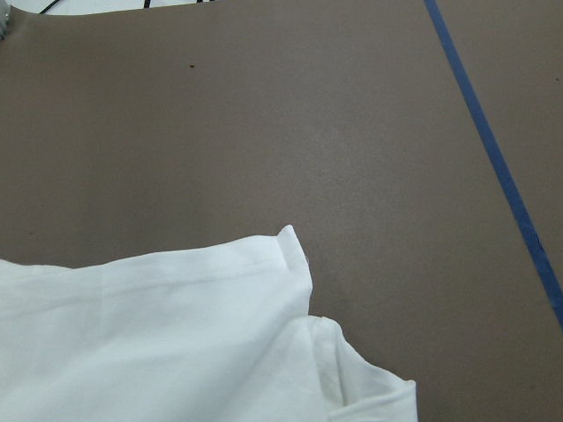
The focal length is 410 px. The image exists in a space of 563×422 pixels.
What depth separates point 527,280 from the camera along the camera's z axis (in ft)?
0.835

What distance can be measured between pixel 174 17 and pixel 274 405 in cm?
32.7

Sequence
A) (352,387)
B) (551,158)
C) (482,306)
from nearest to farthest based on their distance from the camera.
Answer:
(352,387), (482,306), (551,158)

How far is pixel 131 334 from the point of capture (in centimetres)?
23.8

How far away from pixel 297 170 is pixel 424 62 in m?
0.148

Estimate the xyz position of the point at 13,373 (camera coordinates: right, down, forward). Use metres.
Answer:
(-0.152, 0.092, 0.232)

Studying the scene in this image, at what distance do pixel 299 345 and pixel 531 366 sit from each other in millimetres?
132

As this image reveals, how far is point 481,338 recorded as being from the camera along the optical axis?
23.9cm

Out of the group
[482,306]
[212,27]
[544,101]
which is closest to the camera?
[482,306]

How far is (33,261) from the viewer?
0.264 metres

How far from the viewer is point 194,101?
32.3 cm

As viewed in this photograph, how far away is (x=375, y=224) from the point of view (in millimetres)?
273

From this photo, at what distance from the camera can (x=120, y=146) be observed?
304 mm

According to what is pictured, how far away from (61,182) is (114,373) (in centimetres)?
14.3

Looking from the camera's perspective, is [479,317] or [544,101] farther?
[544,101]

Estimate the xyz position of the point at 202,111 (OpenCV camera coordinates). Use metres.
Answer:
(-0.061, -0.077, 0.318)

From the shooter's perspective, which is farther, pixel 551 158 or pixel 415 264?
pixel 551 158

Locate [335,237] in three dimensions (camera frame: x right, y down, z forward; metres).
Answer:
(0.035, 0.017, 0.269)

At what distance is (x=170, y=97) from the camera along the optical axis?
1.067 ft

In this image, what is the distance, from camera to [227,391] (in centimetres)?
22.2

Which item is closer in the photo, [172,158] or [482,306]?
[482,306]

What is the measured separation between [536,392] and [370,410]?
3.68 inches

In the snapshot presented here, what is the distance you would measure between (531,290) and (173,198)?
0.778ft
